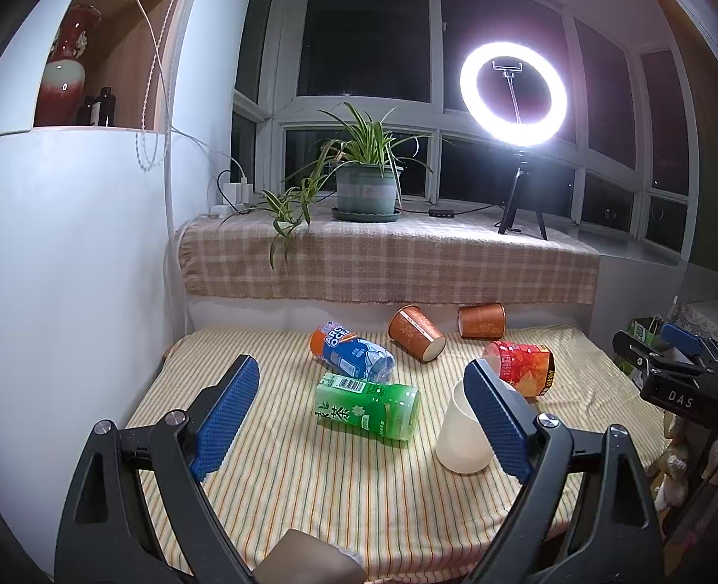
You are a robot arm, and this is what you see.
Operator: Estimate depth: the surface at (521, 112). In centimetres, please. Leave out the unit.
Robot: 46
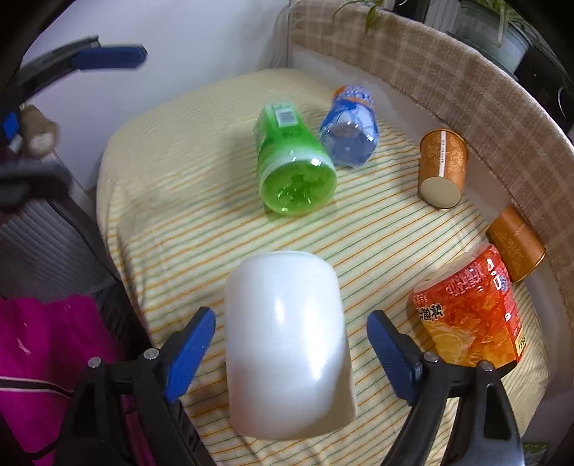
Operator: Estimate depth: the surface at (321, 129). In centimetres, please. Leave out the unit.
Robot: 20
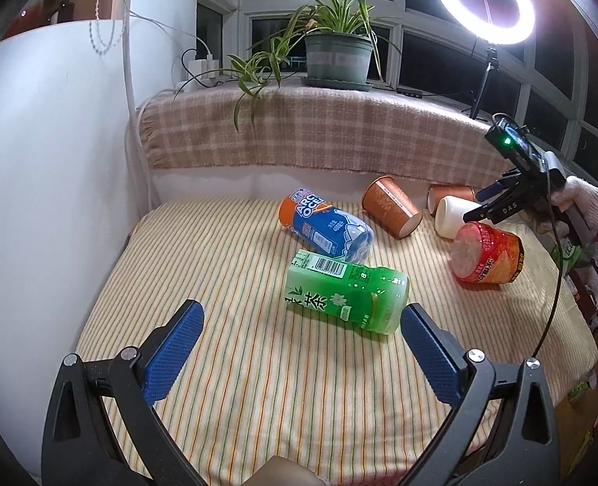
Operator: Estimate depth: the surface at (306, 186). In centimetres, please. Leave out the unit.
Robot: 40
